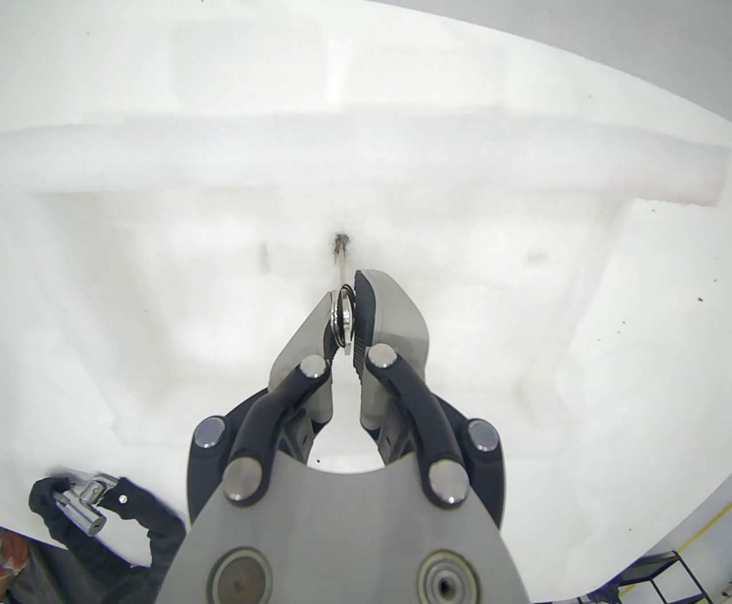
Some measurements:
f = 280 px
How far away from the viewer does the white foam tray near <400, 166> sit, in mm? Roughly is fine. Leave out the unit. 124
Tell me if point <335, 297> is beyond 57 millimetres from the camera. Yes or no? Yes.
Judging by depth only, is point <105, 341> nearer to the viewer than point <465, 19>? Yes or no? No.
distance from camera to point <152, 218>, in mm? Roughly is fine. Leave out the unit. 148
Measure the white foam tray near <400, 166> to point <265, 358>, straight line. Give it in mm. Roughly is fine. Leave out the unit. 143
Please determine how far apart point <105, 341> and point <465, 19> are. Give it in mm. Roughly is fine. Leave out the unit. 275
